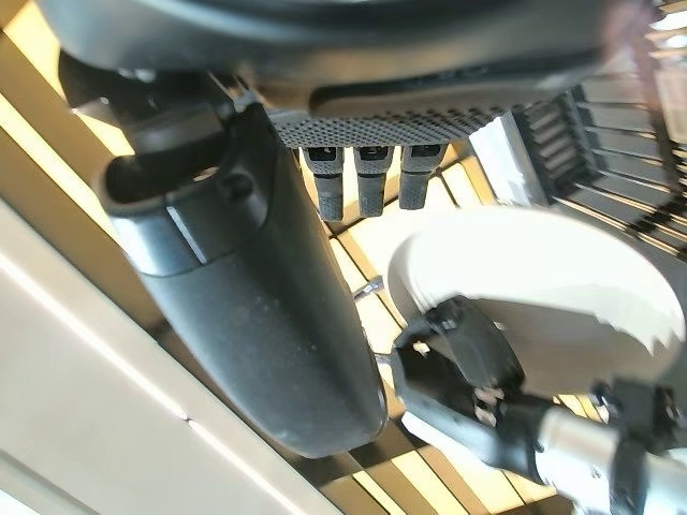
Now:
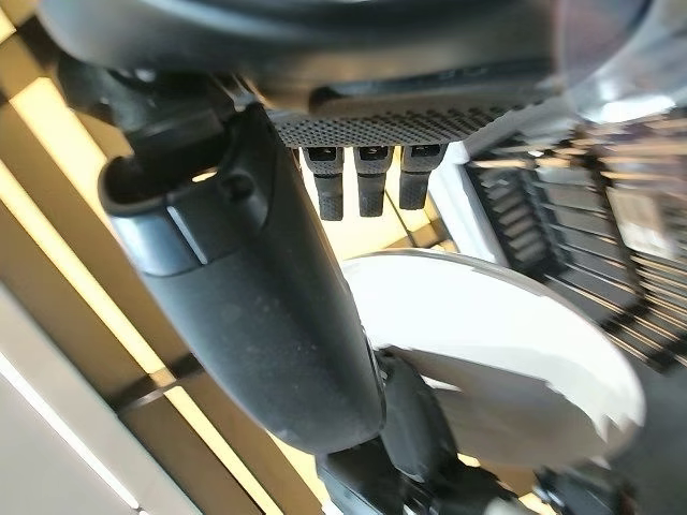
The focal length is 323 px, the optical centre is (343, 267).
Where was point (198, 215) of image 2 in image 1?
on the gripper
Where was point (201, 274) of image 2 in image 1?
on the gripper
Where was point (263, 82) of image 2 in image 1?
on the gripper
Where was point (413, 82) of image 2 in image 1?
on the gripper
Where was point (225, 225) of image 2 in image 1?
on the gripper
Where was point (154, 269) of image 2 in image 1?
on the gripper
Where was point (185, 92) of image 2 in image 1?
on the gripper
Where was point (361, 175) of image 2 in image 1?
on the gripper
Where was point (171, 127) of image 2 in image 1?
on the gripper
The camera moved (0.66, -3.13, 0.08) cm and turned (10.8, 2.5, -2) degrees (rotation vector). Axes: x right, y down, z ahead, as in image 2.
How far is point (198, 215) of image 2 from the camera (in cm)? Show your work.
Match in image 1: it moves with the camera, so can't triangulate
Estimated depth ≈ 4.9 cm
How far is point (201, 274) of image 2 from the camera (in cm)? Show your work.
Match in image 1: it moves with the camera, so can't triangulate
Estimated depth ≈ 5.3 cm
